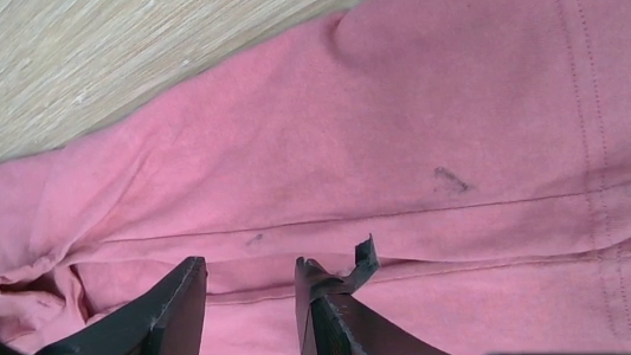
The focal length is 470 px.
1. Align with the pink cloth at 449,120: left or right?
right
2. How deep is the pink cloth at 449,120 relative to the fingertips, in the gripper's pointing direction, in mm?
85 mm
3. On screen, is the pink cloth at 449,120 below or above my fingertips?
above
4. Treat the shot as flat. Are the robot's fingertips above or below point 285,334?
above
